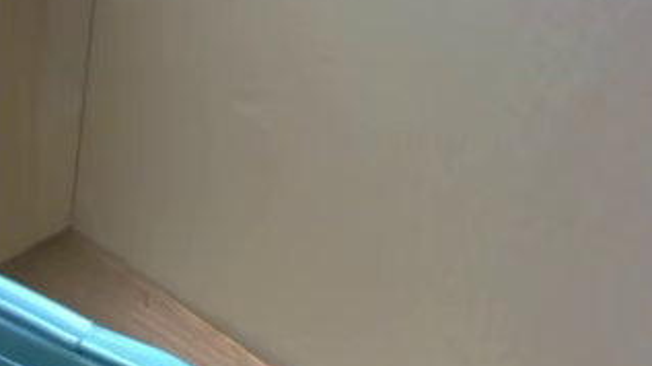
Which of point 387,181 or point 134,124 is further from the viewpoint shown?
point 134,124

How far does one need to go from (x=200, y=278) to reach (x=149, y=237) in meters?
0.075

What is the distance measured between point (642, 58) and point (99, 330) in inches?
14.07

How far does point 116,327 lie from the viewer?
0.667 meters

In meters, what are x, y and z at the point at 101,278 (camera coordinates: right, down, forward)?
(-0.251, 0.107, 0.719)

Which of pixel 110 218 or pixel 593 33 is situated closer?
pixel 593 33

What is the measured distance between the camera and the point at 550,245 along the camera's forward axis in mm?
509

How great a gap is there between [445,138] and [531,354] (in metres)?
0.190

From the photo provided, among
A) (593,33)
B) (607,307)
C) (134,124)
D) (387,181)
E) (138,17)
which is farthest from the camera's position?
(134,124)

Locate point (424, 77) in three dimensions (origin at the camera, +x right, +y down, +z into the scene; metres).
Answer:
(0.070, -0.076, 0.508)

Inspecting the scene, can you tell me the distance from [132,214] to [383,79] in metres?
0.338

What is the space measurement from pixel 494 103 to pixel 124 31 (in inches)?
13.63

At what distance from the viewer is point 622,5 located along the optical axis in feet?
1.420

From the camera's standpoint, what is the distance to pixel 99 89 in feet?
2.193

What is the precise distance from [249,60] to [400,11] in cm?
14.0

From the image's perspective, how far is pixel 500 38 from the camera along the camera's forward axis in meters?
0.473

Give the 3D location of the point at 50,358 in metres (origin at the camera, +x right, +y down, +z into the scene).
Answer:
(-0.126, 0.080, 0.287)

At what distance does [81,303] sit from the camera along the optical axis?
0.680 meters

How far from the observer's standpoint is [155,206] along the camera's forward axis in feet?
2.270

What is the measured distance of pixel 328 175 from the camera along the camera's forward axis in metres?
0.579

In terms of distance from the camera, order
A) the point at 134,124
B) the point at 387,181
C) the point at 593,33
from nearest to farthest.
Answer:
the point at 593,33, the point at 387,181, the point at 134,124

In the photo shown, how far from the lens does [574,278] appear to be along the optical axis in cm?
51.0

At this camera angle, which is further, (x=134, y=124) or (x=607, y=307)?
(x=134, y=124)
